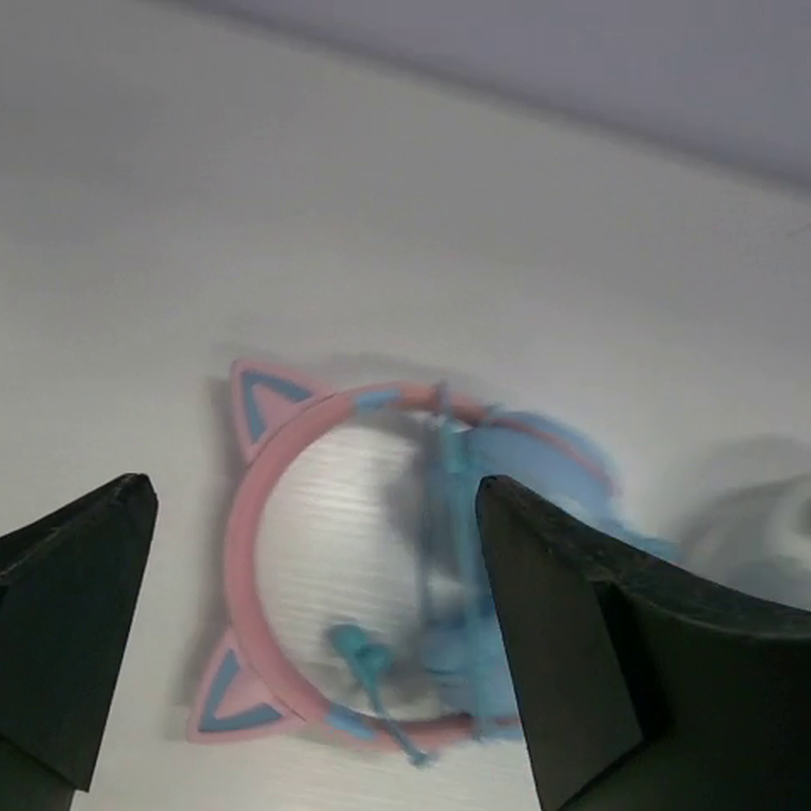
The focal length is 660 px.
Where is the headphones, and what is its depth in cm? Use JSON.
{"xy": [255, 693], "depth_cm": 28.8}
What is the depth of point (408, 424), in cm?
35.1
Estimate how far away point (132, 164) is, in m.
0.355
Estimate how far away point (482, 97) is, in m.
0.411
